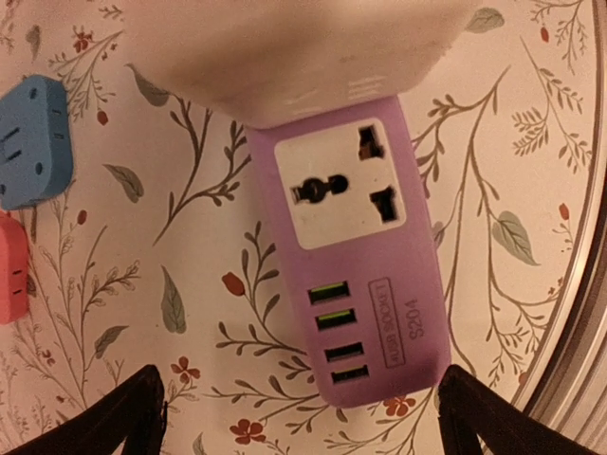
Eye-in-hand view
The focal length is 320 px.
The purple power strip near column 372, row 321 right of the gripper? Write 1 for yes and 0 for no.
1
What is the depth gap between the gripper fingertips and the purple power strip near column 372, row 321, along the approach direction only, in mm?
Roughly 14 mm.
